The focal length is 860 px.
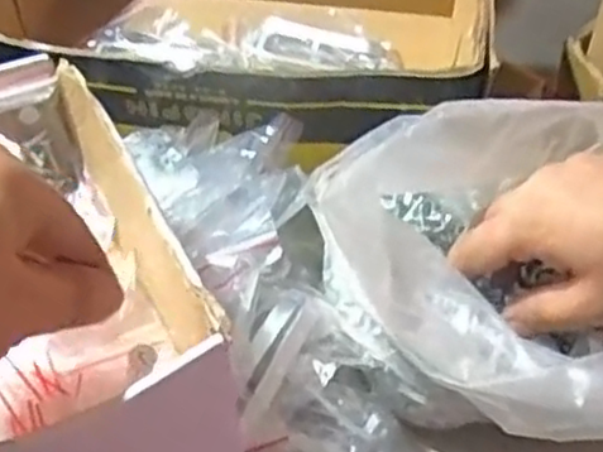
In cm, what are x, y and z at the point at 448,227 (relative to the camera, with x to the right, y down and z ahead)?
(8.0, 0.1, 47.3)

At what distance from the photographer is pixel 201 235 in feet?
1.42

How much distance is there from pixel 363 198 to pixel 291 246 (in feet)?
0.40

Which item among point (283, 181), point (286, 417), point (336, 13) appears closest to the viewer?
point (286, 417)

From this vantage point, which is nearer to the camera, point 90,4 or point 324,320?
point 324,320

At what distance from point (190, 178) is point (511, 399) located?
21.9 centimetres

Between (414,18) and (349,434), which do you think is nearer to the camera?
(349,434)

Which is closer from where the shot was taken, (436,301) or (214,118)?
(436,301)

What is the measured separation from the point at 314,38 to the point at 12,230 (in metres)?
0.44

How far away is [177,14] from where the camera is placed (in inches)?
26.38

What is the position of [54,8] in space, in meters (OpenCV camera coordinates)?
(-0.207, -0.183, 0.710)

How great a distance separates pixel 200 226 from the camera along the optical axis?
0.45 meters

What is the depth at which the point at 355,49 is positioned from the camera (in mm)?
640

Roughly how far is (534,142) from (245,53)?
0.906 ft

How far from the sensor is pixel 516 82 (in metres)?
1.24

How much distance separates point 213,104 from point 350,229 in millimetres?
174

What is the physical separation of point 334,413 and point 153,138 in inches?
7.70

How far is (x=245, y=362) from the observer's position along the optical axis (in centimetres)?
38.0

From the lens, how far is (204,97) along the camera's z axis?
20.20 inches

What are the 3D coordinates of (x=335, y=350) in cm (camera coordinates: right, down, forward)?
(1.7, 6.2, 43.0)

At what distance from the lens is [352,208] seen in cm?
38.3

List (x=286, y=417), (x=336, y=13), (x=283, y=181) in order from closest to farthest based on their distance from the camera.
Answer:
(x=286, y=417)
(x=283, y=181)
(x=336, y=13)

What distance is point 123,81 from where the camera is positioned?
1.677 feet
